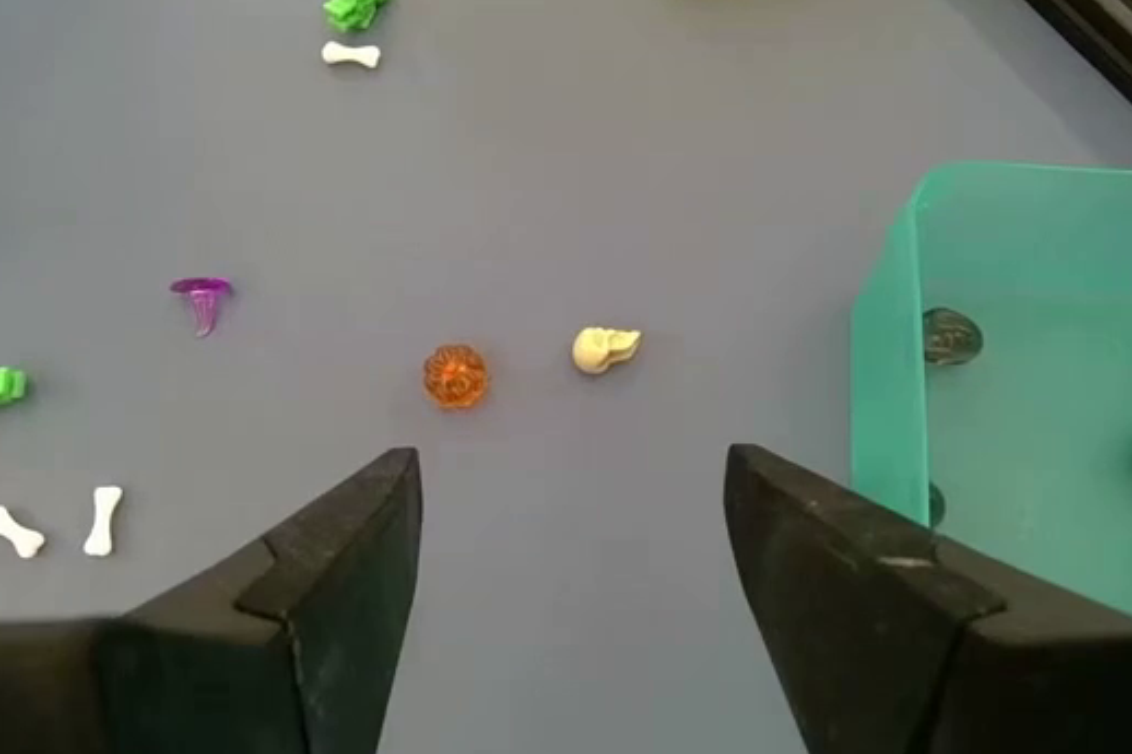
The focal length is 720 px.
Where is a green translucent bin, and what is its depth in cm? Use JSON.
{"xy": [1034, 352], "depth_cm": 24.8}
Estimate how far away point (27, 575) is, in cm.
25.9
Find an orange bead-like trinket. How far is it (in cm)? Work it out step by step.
Location: (455, 374)
Edge pixels: (456, 344), (456, 409)
Apparent size = 409 - 344 = 65 px
Real size ≈ 2.4 cm
Depth = focal length × real size / apparent size = 720 × 2.4 / 65 = 26.6 cm
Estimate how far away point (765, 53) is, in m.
0.30
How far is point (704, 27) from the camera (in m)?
0.30
